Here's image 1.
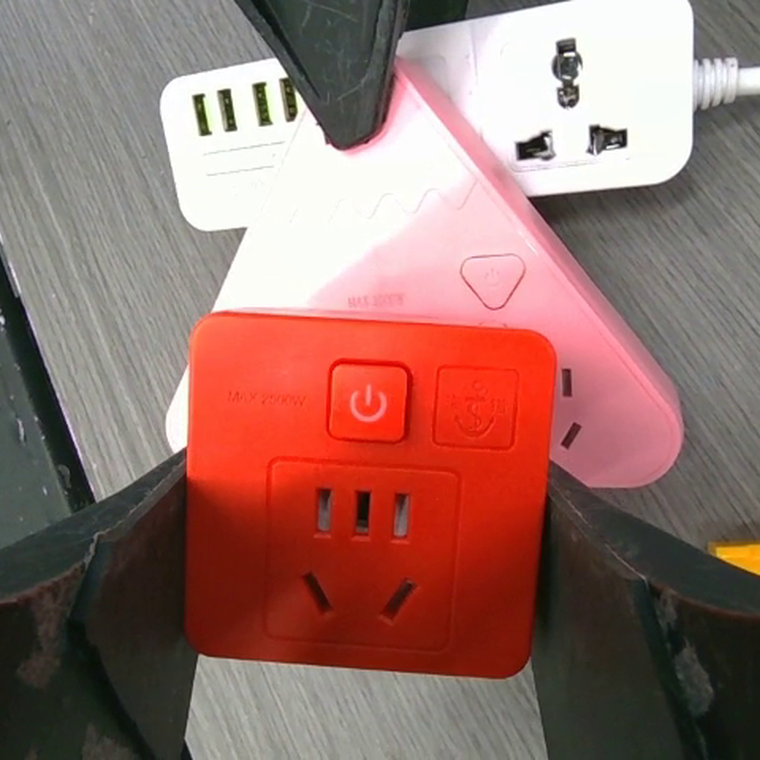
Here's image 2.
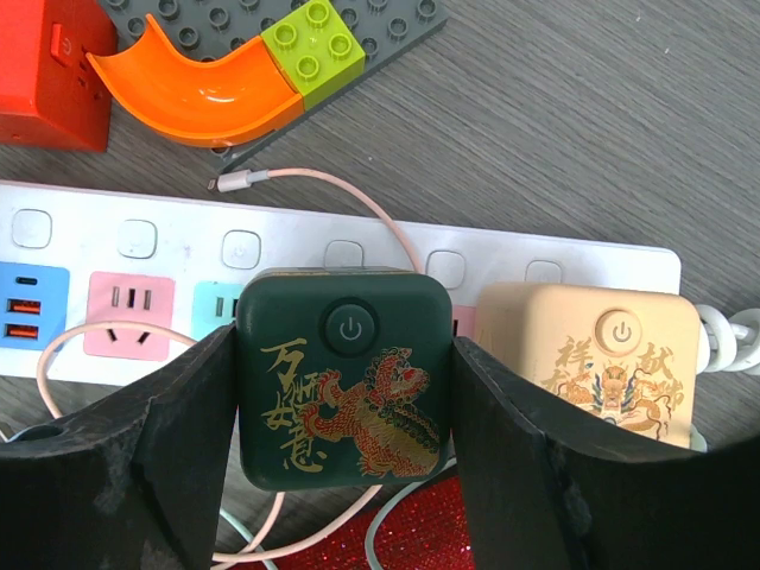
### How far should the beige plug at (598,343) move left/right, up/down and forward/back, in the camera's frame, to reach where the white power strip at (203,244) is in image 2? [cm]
left 13.5, up 3.4, forward 5.2

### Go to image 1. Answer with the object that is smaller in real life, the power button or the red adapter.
power button

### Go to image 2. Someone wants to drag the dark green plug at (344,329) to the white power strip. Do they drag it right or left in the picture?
left

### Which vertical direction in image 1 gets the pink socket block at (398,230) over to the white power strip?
up

